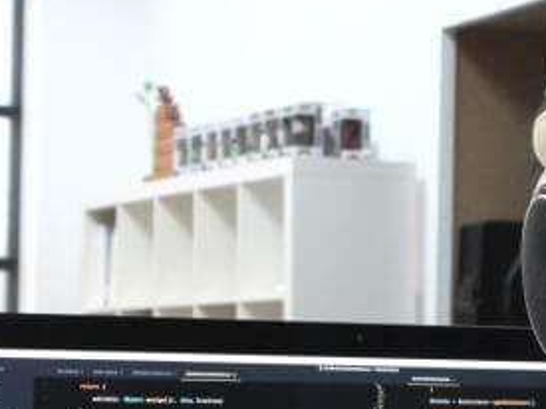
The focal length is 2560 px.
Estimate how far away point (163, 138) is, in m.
9.177
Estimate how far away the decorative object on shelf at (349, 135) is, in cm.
740.9
